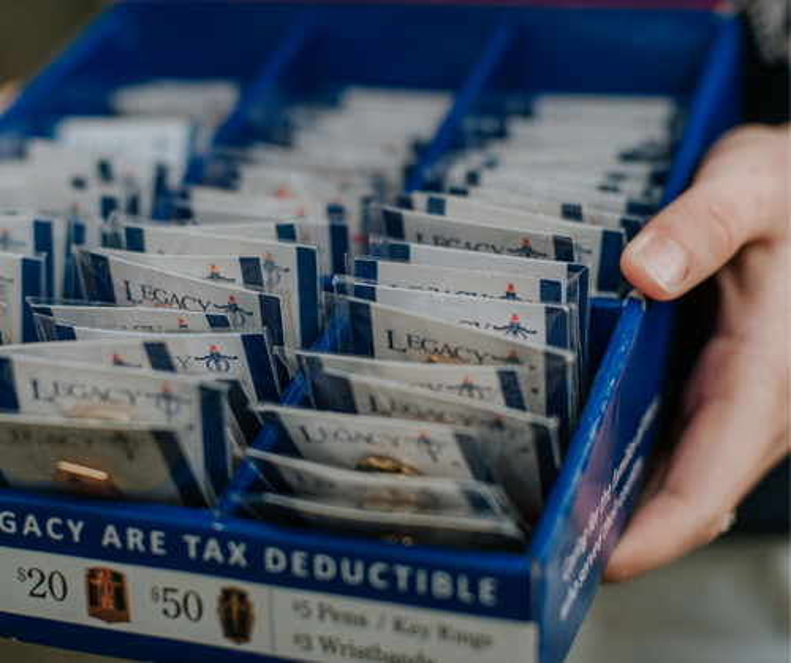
Operator: Find the distance between the packaged lapel pin at (385,503) and the camera. Report lengths in inches. Answer in a sentence.
Robot: The packaged lapel pin at (385,503) lies at roughly 11.5 in from the camera.
Operator: For the log: distance between the tray divider at (464,102) and the blue and white card insert at (494,424)? Report lengths in inches. Answer in a sentence.
Robot: The 3D distance between the tray divider at (464,102) and the blue and white card insert at (494,424) comes to 8.8 in.
Operator: What is the depth value of the gold pin at (86,480)? Report lengths in inches. Answer in a sentence.
Robot: The camera sees the gold pin at (86,480) at a depth of 12.0 in.
Operator: i need the depth for the tray divider at (464,102)
Report lengths in inches. Answer in a sentence.
Robot: The tray divider at (464,102) lies at roughly 19.3 in from the camera.
